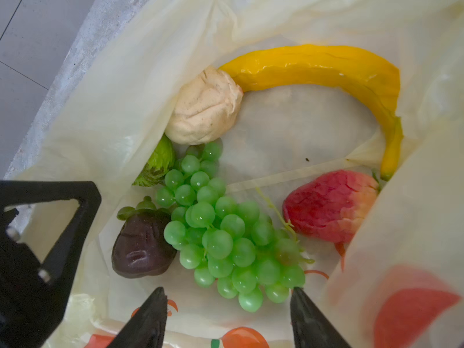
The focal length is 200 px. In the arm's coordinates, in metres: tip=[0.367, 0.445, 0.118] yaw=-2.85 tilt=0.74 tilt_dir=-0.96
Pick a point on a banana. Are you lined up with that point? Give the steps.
Banana: at (319, 69)
Where the gripper would land if lowered vertically: (246, 277)
Error right in the image ≈ 0.063 m
Error up in the image ≈ 0.155 m
Image right, in the arm's axes = (cos(yaw), sin(yaw)) = (cos(-2.85), sin(-2.85)) = (-0.958, -0.287)
Image up, in the arm's axes = (-sin(yaw), cos(yaw)) = (0.287, -0.958)
Move = error right × image right + error up × image up = 0.063 × (-0.958, -0.287) + 0.155 × (0.287, -0.958) = (-0.016, -0.167) m
Goal = tip + move = (0.367, 0.445) + (-0.016, -0.167) = (0.351, 0.278) m
Distance to move = √((-0.016)² + (-0.167)²) = 0.168 m
Lined up (within 0.02 m)? 0.168 ≥ 0.02, so no
